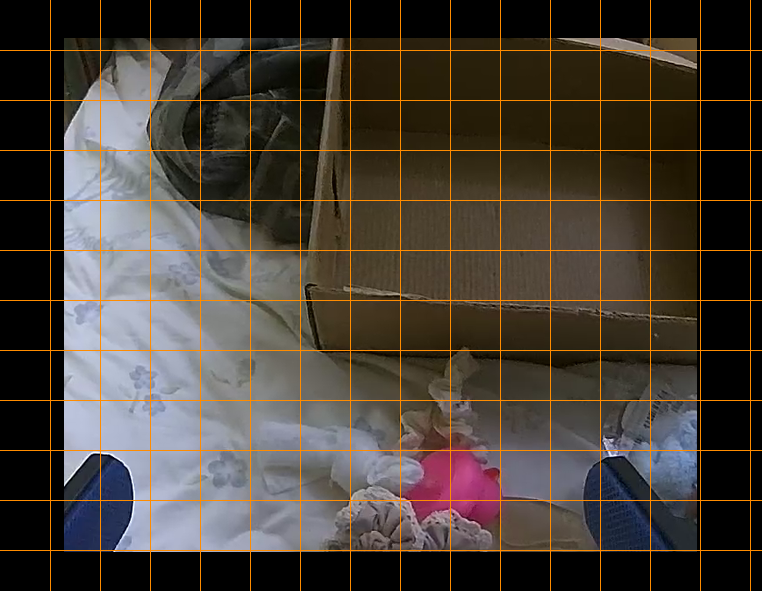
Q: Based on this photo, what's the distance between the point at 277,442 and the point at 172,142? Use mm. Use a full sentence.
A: distance from the point at 277,442 to the point at 172,142 is roughly 223 millimetres
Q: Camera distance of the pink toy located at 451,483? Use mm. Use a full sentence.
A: In camera coordinates, the pink toy located at 451,483 has a depth of 235 millimetres.
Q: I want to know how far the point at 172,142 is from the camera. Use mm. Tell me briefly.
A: The depth of the point at 172,142 is 349 millimetres.
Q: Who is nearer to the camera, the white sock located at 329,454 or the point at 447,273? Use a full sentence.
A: Of the point at 447,273 and the white sock located at 329,454, the one nearer the lens is the white sock located at 329,454.
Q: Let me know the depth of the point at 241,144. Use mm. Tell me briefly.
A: The point at 241,144 sits 359 millimetres from the camera.
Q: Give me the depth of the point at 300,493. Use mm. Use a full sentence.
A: By my estimate, the point at 300,493 is 261 millimetres from the camera.
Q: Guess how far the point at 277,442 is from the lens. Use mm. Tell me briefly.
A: The point at 277,442 is at a depth of 258 millimetres.
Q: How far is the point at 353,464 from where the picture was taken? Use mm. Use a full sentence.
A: In this image, the depth of the point at 353,464 is roughly 249 millimetres.
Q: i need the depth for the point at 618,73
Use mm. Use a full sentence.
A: Looking through the camera, the point at 618,73 is about 320 millimetres away.
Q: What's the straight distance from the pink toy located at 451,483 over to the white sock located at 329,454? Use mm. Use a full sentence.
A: The pink toy located at 451,483 and the white sock located at 329,454 sit about 60 millimetres from each other.
